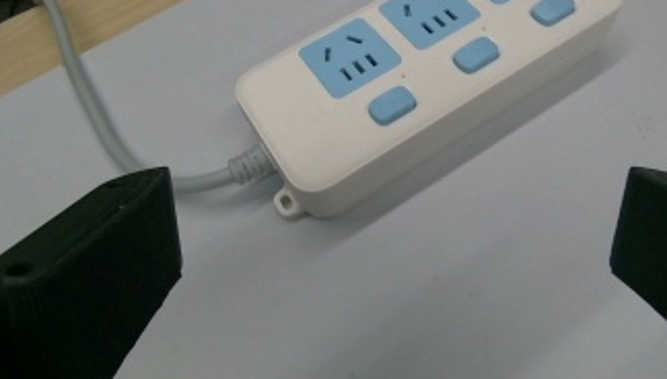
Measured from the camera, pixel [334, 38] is 19.6 centimeters away.
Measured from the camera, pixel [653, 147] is 18.1 centimeters away.
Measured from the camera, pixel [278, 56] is 19.7 centimeters away.
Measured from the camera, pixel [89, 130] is 23.4 centimeters away.
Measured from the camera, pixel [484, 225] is 17.8 centimeters away.
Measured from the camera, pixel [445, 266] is 17.4 centimeters away.
